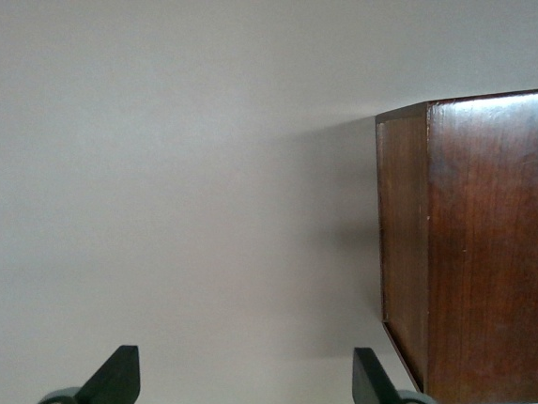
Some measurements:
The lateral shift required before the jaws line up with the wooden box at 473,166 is 21 cm to the right.
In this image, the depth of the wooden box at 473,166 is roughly 35 cm.
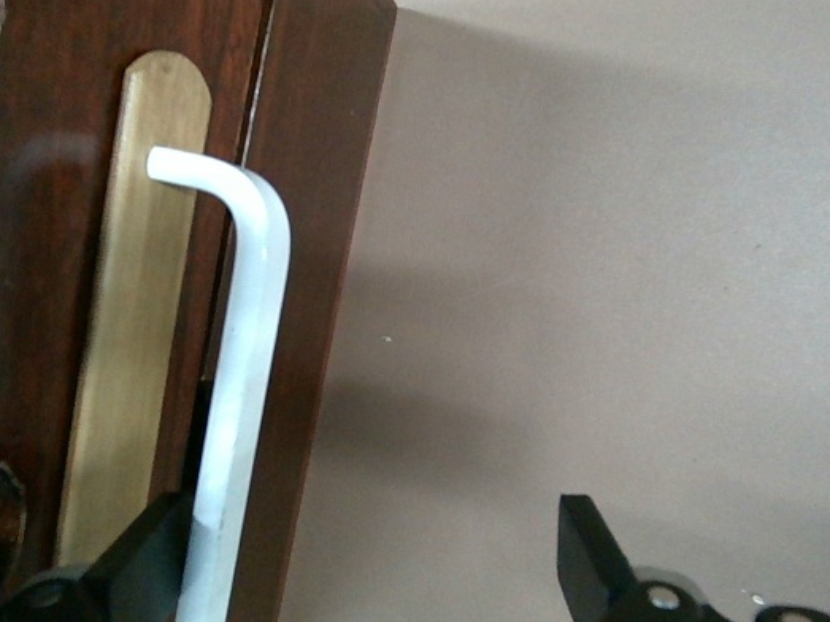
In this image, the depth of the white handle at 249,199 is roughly 13 cm.
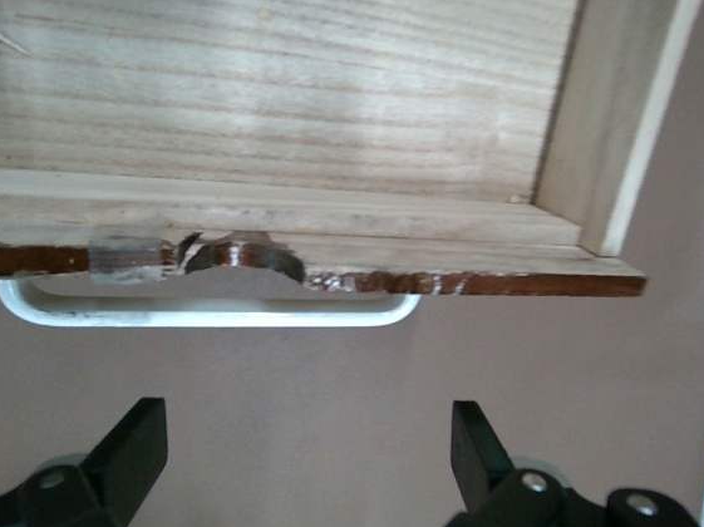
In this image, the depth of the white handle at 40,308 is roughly 18 cm.
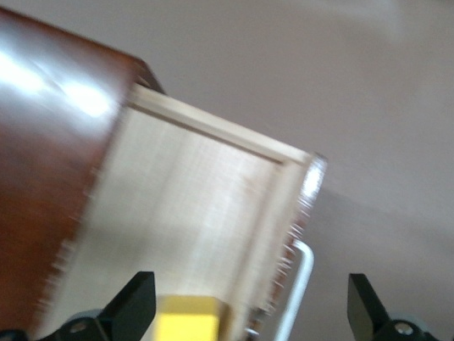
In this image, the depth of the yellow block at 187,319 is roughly 30 cm.
